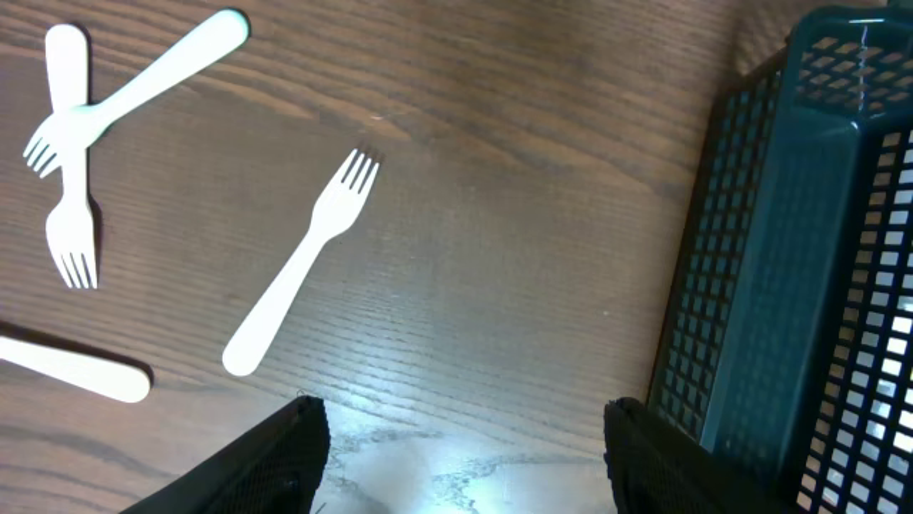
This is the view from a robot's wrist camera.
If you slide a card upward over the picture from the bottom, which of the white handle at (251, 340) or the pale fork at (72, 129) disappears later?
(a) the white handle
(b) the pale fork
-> (b) the pale fork
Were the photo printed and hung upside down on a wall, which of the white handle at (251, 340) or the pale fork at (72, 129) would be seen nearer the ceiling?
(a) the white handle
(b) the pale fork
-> (a) the white handle
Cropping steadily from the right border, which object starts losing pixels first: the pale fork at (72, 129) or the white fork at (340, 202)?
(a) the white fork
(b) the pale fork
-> (a) the white fork
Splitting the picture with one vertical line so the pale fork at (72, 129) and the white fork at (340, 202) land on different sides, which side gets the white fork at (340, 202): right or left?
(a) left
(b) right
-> (b) right
